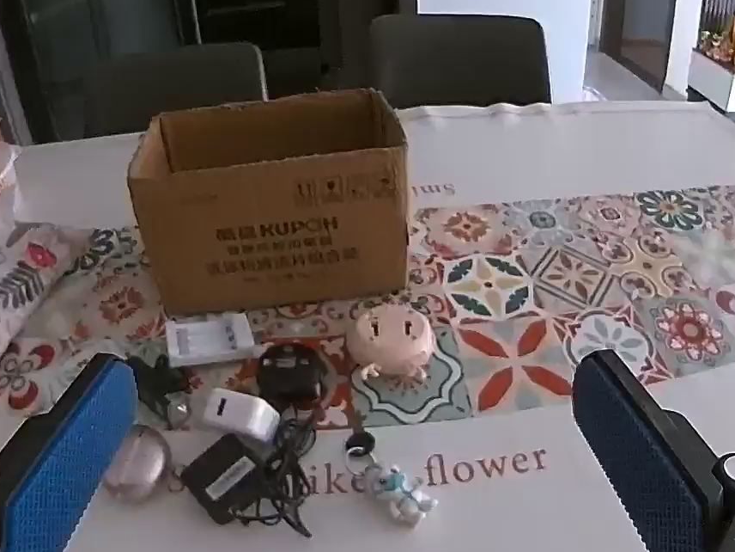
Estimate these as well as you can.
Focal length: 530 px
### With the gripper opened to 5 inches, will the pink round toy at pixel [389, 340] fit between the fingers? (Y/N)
Y

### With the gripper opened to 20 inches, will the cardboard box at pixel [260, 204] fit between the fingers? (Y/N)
Y

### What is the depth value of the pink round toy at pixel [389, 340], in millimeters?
It's 400 millimeters away.

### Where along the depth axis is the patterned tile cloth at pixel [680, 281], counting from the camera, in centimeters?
Roughly 47.1 centimeters.

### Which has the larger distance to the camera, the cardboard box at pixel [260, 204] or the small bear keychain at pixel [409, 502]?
The cardboard box, it's more distant.

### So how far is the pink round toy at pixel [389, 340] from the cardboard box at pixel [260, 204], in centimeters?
Close to 14.8 centimeters.

